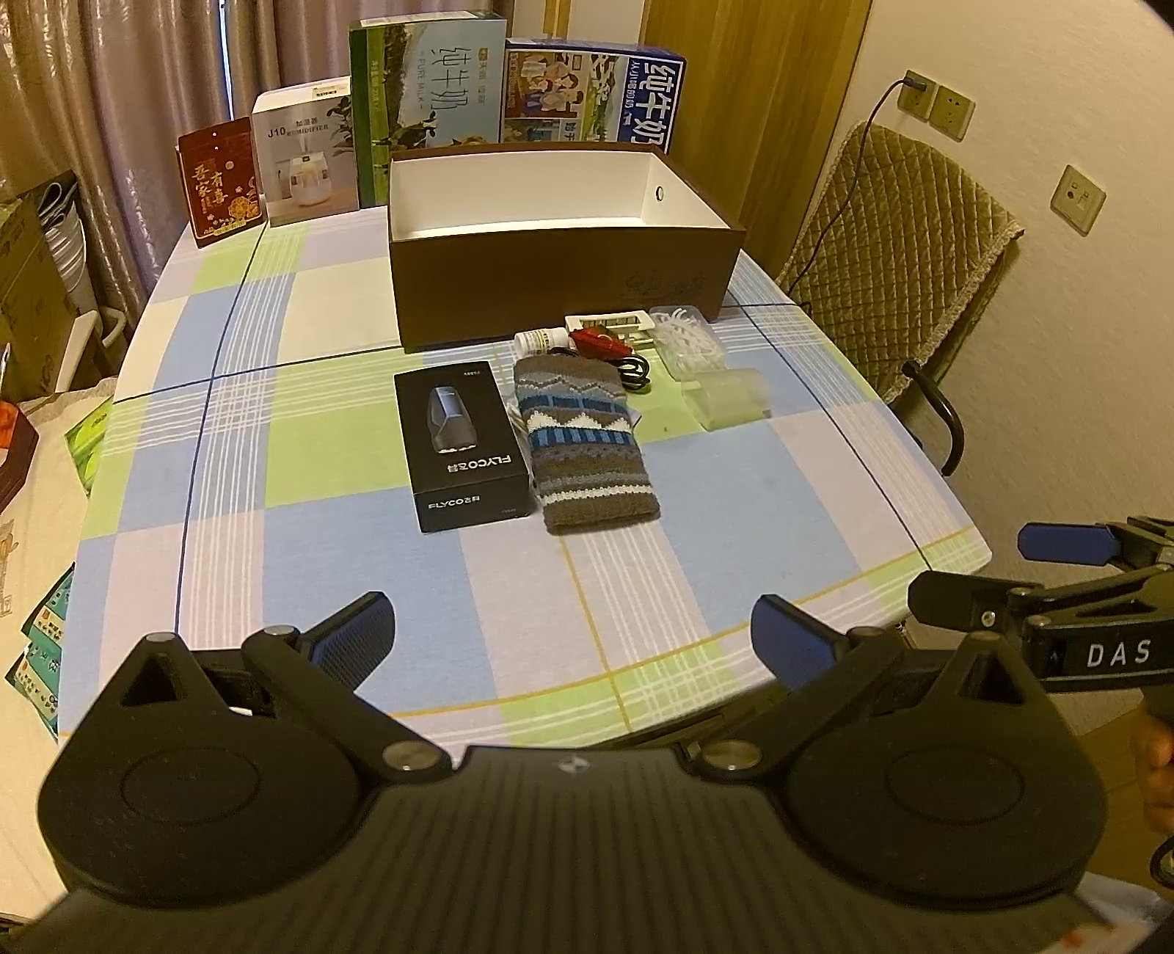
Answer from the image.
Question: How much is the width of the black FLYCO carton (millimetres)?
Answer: 77

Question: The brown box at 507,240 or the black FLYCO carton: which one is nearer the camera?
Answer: black FLYCO carton

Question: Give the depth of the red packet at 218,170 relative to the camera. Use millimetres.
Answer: 538

